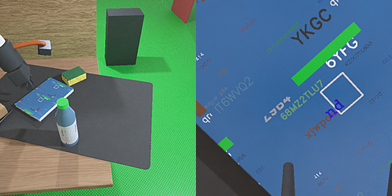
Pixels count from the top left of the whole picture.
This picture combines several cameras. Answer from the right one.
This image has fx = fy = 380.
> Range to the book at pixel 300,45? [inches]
Around 7.5 inches.
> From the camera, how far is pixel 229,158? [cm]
22.6 centimeters from the camera.
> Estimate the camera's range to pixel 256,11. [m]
Estimated at 0.186 meters.
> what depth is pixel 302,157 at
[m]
The depth is 0.209 meters.
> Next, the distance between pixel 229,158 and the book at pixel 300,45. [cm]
They're about 8.2 centimeters apart.
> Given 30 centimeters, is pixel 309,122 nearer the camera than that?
Yes.
